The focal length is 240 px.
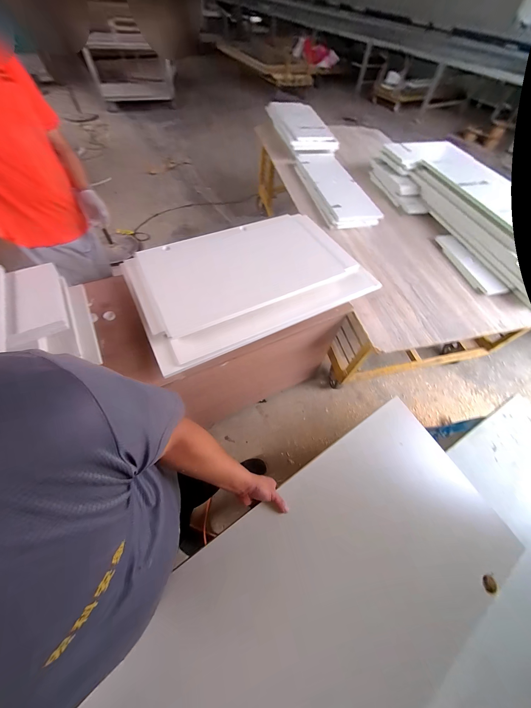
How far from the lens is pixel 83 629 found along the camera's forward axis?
24.0 centimetres

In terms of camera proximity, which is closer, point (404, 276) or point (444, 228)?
point (404, 276)

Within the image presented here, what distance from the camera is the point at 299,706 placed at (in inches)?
22.71

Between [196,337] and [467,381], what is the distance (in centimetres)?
200.3

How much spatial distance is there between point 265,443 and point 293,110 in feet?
8.30

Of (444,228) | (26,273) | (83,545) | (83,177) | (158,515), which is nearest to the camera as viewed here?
(83,545)

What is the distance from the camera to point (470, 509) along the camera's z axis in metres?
0.67

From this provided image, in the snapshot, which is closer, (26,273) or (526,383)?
(26,273)

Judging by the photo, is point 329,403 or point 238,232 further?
point 329,403

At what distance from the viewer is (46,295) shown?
0.85 meters

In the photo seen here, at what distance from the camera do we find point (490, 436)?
0.80 metres

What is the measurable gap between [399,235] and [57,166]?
1731 millimetres

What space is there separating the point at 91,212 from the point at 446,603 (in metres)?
1.88

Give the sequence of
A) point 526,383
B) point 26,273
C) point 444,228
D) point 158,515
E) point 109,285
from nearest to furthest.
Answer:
point 158,515, point 26,273, point 109,285, point 444,228, point 526,383

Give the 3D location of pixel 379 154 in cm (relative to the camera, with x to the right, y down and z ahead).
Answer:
(75.1, -131.7, 160.5)

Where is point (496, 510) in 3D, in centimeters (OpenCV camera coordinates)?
(62.3, 42.0, 65.5)

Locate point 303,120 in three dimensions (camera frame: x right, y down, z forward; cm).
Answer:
(30.3, -184.0, 191.6)

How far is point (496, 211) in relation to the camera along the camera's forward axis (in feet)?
3.99

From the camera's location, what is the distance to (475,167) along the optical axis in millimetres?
1272

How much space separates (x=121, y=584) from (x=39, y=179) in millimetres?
1461

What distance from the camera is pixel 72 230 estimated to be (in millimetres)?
1123

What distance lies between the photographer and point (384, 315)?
3.552 feet

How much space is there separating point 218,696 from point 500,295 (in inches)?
69.36
